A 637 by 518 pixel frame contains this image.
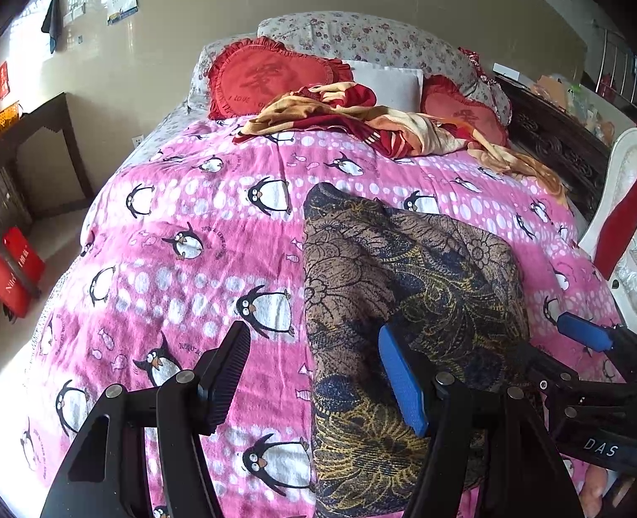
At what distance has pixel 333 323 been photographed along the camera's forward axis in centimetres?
18.0

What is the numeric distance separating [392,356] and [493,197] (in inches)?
13.73

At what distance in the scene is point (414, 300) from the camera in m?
0.21

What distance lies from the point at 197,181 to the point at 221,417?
0.977ft

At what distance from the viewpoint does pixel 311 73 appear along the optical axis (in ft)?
1.97

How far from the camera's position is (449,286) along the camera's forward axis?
20.9cm

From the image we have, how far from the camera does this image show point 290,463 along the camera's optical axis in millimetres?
146

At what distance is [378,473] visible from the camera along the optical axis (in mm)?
115

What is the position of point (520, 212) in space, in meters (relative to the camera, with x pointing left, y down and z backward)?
(-0.346, -0.083, -0.337)

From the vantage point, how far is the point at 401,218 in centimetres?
26.0

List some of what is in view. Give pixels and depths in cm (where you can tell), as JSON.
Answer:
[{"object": "floral pillow", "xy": [359, 38]}, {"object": "white pillow", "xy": [394, 86], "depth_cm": 66.6}, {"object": "cream wall", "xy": [150, 63]}, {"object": "pink quilt", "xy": [217, 252], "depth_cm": 25.5}, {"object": "dark wooden table", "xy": [46, 116]}]

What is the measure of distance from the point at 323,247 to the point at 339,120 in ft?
0.83

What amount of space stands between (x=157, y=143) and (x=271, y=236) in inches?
20.68

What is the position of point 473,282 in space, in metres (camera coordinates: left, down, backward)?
(-0.141, 0.020, -0.204)

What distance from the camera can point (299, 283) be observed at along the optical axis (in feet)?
0.82

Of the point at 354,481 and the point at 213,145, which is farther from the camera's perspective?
the point at 213,145

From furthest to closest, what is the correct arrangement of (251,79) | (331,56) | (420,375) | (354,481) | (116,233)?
(331,56), (251,79), (116,233), (354,481), (420,375)

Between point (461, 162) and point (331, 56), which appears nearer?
point (461, 162)
